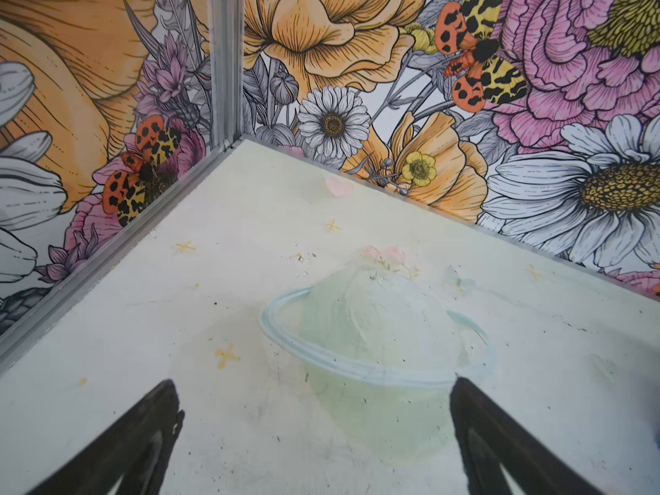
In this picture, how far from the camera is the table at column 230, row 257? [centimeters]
32.9 cm
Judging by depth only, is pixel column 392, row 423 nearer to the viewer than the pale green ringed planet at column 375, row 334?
yes
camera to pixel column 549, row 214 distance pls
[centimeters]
48.1 cm
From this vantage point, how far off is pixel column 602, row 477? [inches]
11.2 in
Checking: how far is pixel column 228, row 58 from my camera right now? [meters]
0.427 m
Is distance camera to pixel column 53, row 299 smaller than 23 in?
yes
